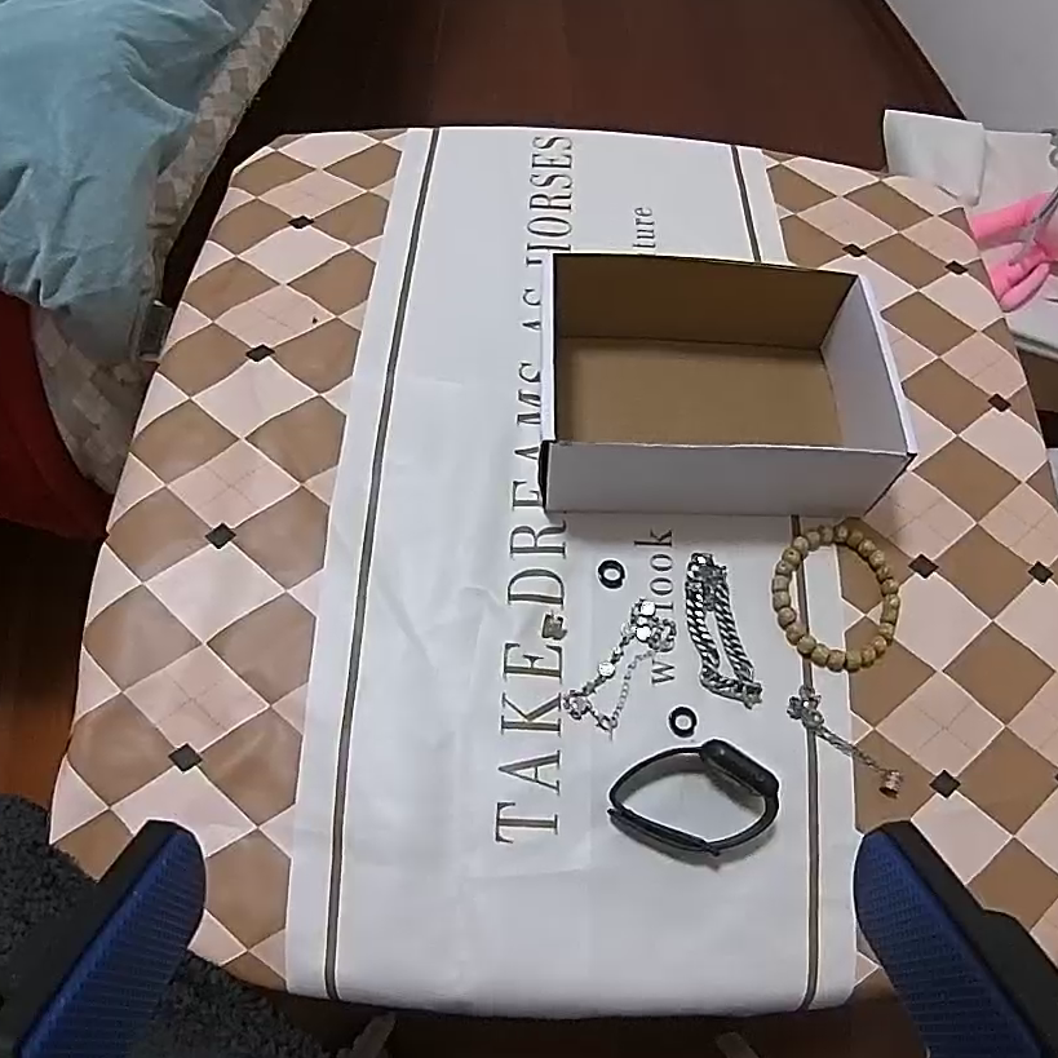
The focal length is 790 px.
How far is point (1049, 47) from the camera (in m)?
0.807
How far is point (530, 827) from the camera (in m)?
0.353
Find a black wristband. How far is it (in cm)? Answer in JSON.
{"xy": [715, 758], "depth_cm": 35.4}
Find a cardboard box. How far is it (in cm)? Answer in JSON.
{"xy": [700, 385], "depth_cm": 43.7}
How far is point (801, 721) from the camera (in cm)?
37.1
